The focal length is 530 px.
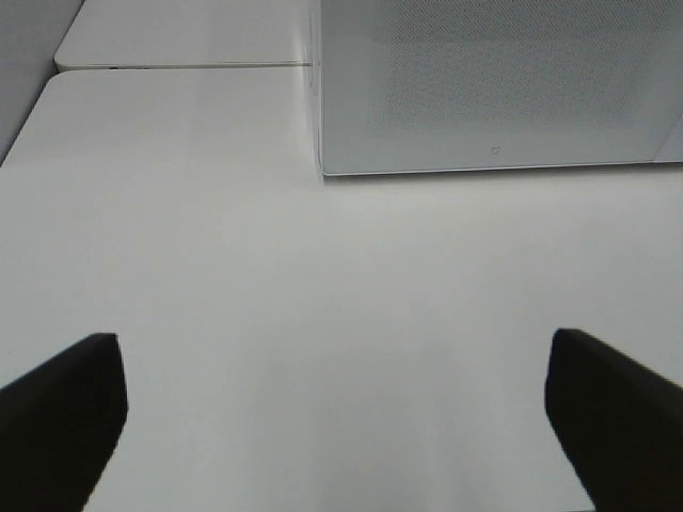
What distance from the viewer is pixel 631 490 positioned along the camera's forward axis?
9.3 cm

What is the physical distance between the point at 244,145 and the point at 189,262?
162 mm

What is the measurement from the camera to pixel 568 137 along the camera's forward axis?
48.3 cm

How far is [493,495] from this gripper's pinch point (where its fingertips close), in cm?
26.2

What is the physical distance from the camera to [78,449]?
3.94 inches

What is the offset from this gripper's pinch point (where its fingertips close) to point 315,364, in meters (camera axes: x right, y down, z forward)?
(-0.018, 0.065, 0.267)

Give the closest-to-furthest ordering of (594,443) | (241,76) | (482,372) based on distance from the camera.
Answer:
(594,443) → (482,372) → (241,76)

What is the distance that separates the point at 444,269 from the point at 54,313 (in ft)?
1.04

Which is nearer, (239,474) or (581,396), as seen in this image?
(581,396)

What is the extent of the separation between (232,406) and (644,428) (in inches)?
12.46

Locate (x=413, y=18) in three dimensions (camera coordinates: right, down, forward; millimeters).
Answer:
(55, -158, 391)

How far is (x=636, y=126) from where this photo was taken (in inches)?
18.83

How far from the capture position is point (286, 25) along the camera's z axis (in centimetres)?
73.6

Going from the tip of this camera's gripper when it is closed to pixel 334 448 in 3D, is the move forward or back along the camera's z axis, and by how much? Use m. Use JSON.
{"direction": "forward", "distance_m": 0.225}

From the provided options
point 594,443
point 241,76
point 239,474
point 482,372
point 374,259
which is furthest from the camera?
point 241,76

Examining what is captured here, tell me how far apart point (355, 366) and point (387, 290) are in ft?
0.24

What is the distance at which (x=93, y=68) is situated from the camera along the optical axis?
0.67 metres

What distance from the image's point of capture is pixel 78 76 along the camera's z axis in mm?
654

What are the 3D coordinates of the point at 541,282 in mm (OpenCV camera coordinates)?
(166, 41, 434)

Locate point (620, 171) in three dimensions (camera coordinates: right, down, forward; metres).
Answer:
(0.276, -0.061, 0.523)

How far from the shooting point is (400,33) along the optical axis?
1.311 feet

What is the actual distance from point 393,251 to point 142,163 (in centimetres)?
27.7

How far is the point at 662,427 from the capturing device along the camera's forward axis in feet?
0.28

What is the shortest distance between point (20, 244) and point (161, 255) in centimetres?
12.8

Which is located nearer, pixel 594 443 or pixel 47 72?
pixel 594 443

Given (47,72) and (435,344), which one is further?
(47,72)

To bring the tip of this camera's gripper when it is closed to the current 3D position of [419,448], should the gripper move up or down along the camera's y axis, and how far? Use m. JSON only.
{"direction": "down", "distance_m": 0.109}
